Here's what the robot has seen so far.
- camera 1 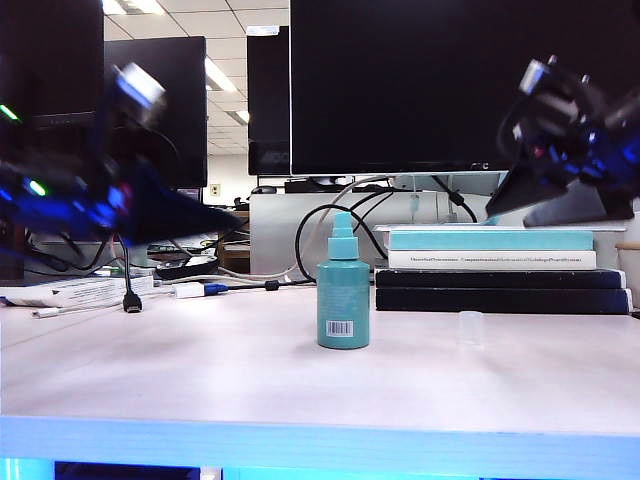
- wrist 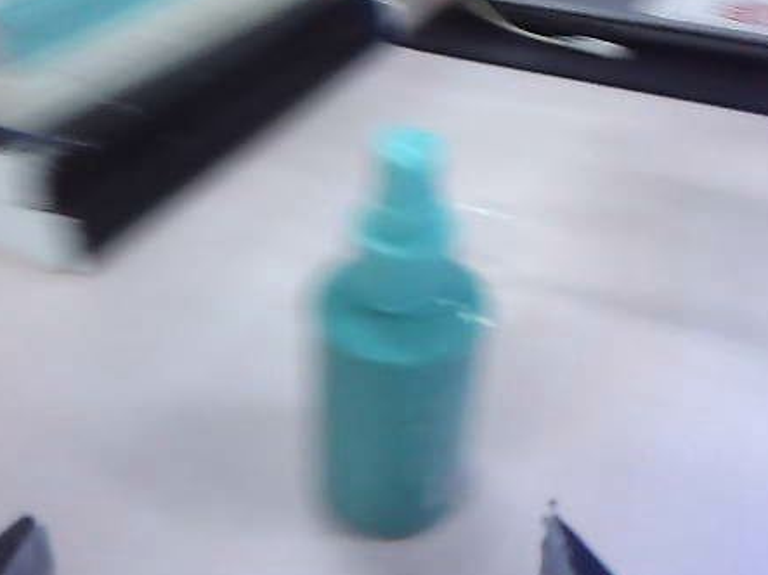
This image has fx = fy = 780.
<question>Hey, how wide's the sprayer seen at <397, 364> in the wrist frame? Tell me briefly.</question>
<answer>Approximately 3.8 cm.</answer>
